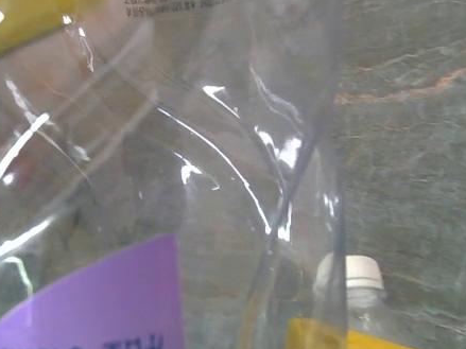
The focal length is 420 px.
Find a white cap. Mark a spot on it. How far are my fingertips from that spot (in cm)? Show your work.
Where the fingertips would meet: pixel (177, 334), depth ~ 9.3 cm
White cap: pixel (364, 273), depth ~ 22.0 cm
Ahead = object depth - fingertip depth = 22.0 - 9.3 = 12.7 cm
Right of the fingertips ~ 10.0 cm
Down from the fingertips ~ 1.5 cm
Total distance = sqrt(ahead**2 + right**2 + down**2) = sqrt(12.7**2 + 10.0**2 + 1.5**2) = 16.2 cm
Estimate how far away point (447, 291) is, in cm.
23.2
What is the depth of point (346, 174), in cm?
30.3
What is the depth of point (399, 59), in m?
0.32
